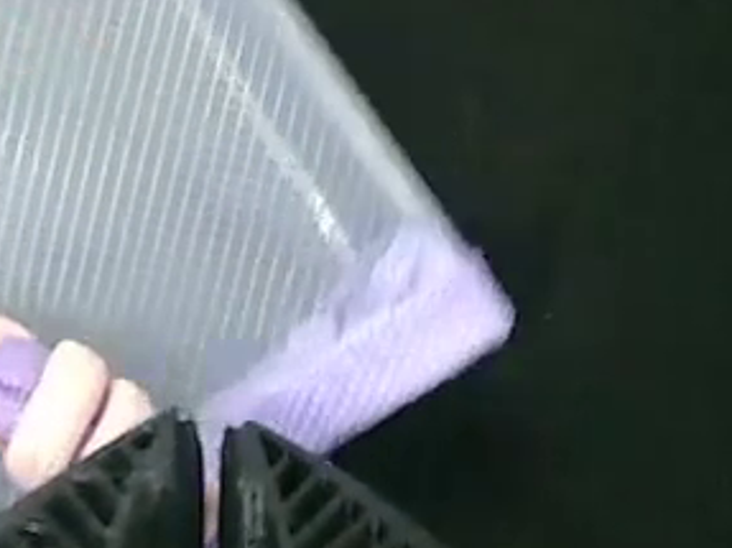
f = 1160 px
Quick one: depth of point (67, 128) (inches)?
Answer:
6.4 inches.
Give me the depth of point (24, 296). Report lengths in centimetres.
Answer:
16.0 centimetres.
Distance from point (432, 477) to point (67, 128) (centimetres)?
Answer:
7.2 centimetres.
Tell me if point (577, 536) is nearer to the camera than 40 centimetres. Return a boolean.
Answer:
True
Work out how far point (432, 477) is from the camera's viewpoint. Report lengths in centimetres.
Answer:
16.6 centimetres.
